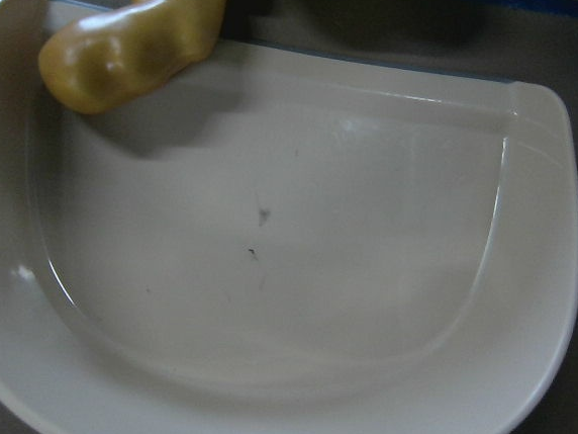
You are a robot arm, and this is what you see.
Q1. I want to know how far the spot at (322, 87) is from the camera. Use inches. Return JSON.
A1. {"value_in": 9}

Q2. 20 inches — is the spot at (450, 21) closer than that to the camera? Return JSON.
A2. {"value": true}

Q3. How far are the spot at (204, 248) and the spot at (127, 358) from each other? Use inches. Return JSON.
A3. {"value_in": 2}

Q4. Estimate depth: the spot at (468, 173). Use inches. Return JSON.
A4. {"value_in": 9}

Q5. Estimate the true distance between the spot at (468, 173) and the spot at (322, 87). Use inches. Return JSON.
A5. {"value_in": 3}

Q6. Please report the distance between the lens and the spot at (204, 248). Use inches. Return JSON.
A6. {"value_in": 8}

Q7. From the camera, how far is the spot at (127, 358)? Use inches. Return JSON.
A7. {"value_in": 7}

